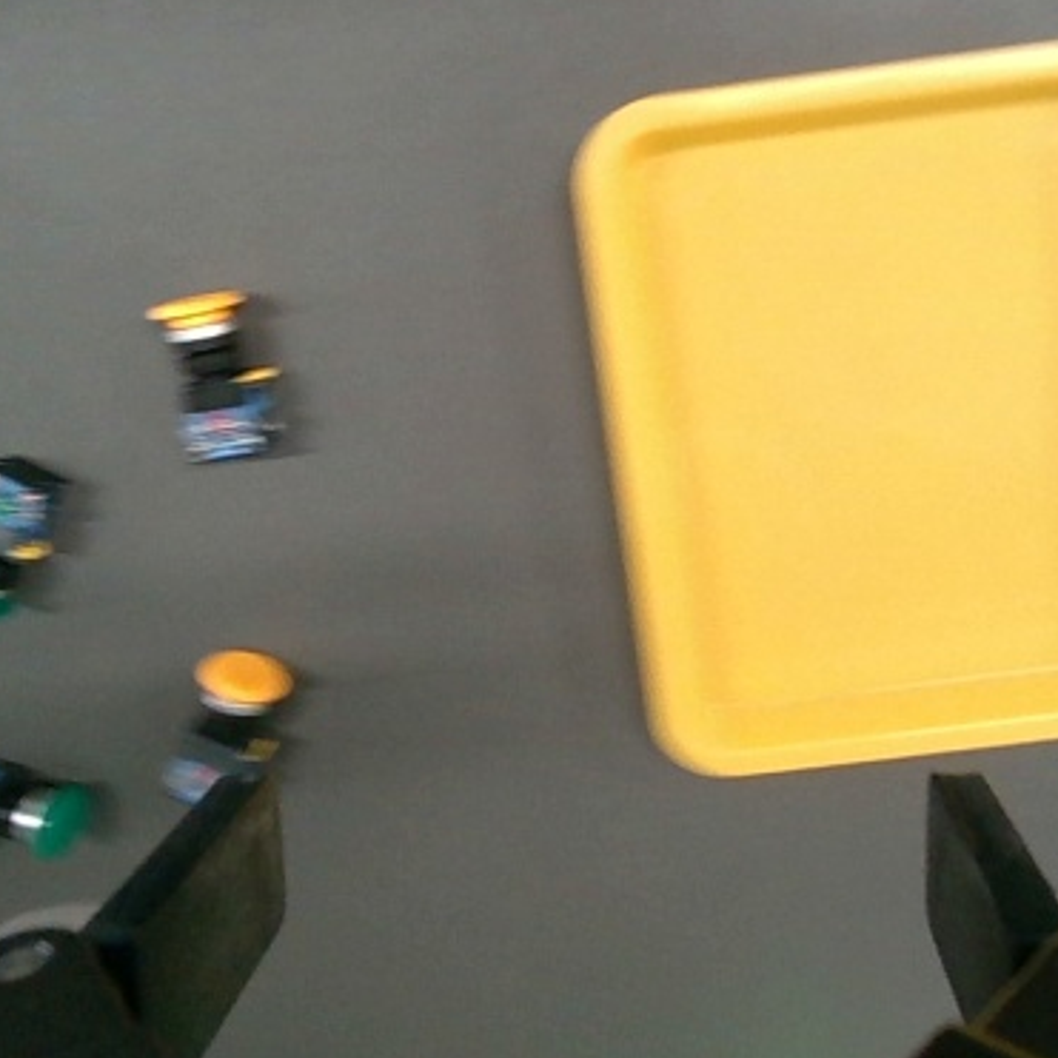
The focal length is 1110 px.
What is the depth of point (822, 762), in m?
0.559
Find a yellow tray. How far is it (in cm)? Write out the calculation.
Pixel: (891, 326)
Opposite edges: (865, 70), (954, 748)
Apparent span = √((954 − 865)² + (748 − 70)²) = 684 px
True span ≈ 33.4 cm
Distance from the camera = focal length × true span ÷ apparent span = 1110 × 33.4 ÷ 684 = 54.2 cm
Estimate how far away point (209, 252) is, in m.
0.538
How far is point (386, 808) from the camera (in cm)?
60.0
